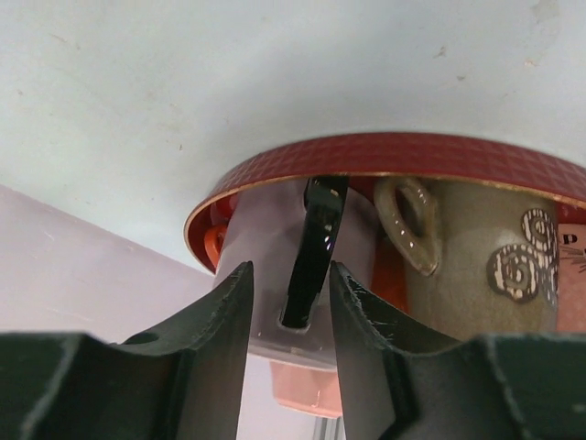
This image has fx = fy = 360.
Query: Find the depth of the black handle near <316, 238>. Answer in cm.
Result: 13.6 cm.
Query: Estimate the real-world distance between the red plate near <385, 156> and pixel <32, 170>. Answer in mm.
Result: I'd say 252 mm.
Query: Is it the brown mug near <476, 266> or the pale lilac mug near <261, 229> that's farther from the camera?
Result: The pale lilac mug is further away.
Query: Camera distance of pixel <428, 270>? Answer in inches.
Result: 5.6 in.
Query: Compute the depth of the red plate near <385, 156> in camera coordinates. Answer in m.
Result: About 0.137 m.
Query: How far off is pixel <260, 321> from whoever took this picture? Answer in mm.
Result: 148 mm from the camera.
